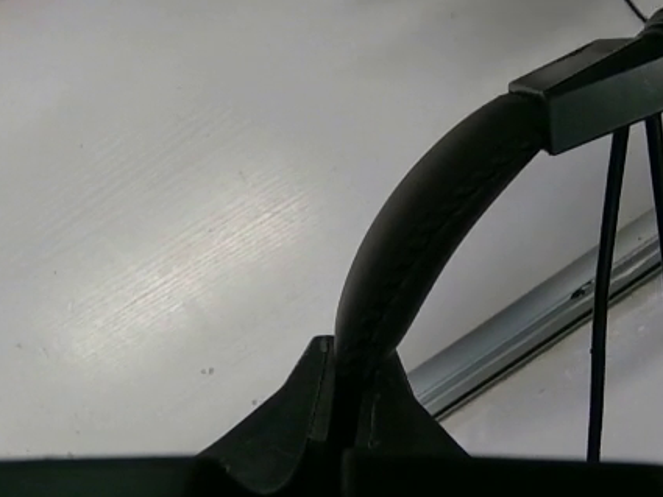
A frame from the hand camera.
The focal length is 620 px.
Between pixel (637, 175) and pixel (97, 465), which is at greater depth?
1: pixel (637, 175) 2: pixel (97, 465)
=> 1
How far back from the lens is pixel (317, 24)?
1: 17.2 inches 2: 37.7 inches
=> 1
If I'm looking through this camera, how far away is pixel (7, 402)?
1: 44.9 inches 2: 17.6 inches 3: 11.1 inches 4: 28.1 inches
=> 2
How much distance separates the camera from pixel (584, 418)?
1: 17.2 inches 2: 35.2 inches
=> 1
Please estimate how far pixel (548, 296) lies from pixel (660, 295).
1: 12.1 inches 2: 6.3 inches 3: 3.3 inches
=> 3
What's the camera depth reading for pixel (548, 296)?
1: 8.7 inches 2: 2.2 inches 3: 17.4 inches 4: 4.4 inches
=> 3
I need to know: is pixel (660, 295) over 30 inches from the camera?
1: No 2: Yes
=> 1
